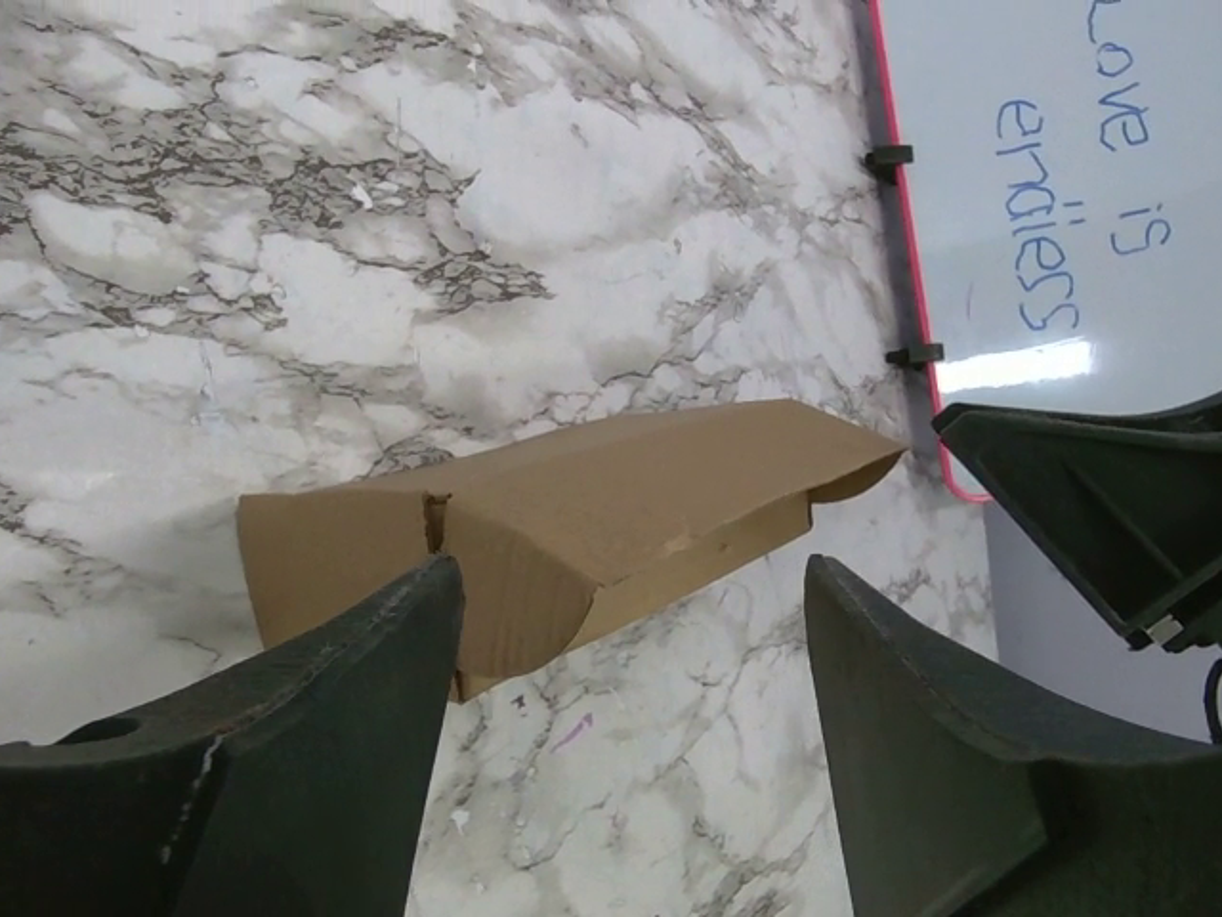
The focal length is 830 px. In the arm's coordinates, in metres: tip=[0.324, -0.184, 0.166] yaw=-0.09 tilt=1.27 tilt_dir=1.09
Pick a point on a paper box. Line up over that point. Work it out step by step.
Paper box: at (592, 520)
Where the gripper would land: (251, 600)
Error right in the image ≈ 0.022 m
Error up in the image ≈ 0.014 m
Image right, in the arm's axes = (cos(yaw), sin(yaw)) = (cos(-0.09), sin(-0.09)) = (0.996, -0.090)
Image up, in the arm's axes = (-sin(yaw), cos(yaw)) = (0.090, 0.996)
Move = error right · image right + error up · image up = 0.022 · (0.996, -0.090) + 0.014 · (0.090, 0.996) = (0.023, 0.012) m
New position = tip + move = (0.324, -0.184) + (0.023, 0.012) = (0.347, -0.172) m
Distance to move = √(0.023² + 0.012²) = 0.026 m
Lined up to begin with (within 0.02 m)? 0.026 ≥ 0.02, so no
